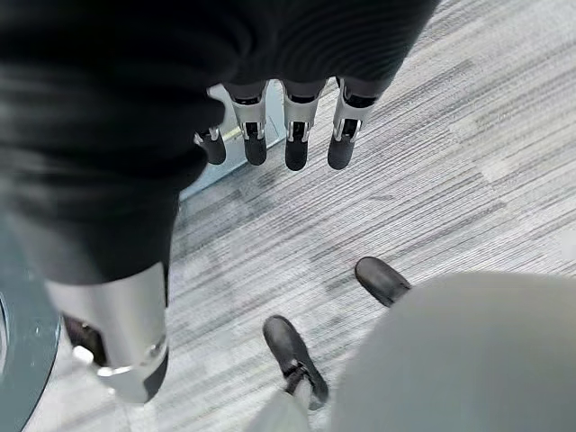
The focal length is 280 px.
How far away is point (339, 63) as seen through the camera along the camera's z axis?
7.9cm

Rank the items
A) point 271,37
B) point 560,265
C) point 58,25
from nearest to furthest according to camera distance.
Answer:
point 58,25 < point 271,37 < point 560,265

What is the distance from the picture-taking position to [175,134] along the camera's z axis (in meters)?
0.065

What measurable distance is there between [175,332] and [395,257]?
492 millimetres

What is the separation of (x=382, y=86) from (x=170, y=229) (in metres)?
0.084

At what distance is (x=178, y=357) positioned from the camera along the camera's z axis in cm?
62.6

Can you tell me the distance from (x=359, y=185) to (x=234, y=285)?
33.8 cm

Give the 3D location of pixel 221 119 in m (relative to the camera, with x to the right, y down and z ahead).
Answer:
(-0.014, -0.030, 0.078)

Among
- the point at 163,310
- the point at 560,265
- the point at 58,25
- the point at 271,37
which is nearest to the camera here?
the point at 58,25

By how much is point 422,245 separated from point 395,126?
9.77 inches

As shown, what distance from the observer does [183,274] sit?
0.646m

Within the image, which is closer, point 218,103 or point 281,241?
point 218,103

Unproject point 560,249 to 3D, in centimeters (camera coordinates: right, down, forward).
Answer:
(50.9, 3.6, 50.7)

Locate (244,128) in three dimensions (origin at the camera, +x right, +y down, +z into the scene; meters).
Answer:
(-0.017, -0.057, 0.161)

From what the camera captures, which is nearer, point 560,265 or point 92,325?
point 92,325

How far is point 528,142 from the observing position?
21.04 inches

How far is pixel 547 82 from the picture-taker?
539 millimetres

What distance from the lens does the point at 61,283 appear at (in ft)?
0.213

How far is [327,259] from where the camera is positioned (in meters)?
0.583

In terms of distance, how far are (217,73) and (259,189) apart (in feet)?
1.877

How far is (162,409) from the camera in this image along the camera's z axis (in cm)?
62.0

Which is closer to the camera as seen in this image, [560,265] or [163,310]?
[163,310]

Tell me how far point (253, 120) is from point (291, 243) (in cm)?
46.0
